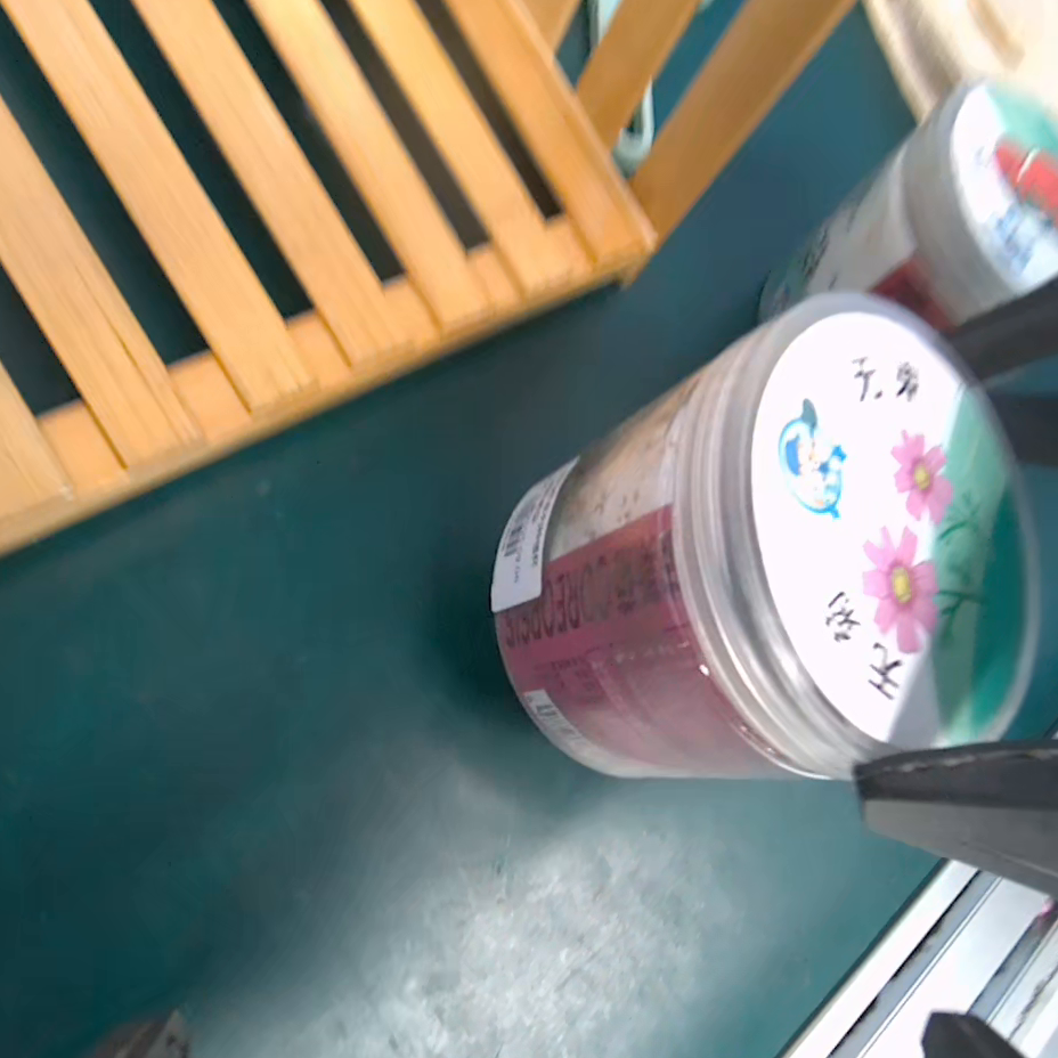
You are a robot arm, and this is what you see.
Guess the length of the container located at x=768, y=578.
=> 11.3 cm
Compute the depth of the container located at x=768, y=578 in camera coordinates.
=> 12.0 cm
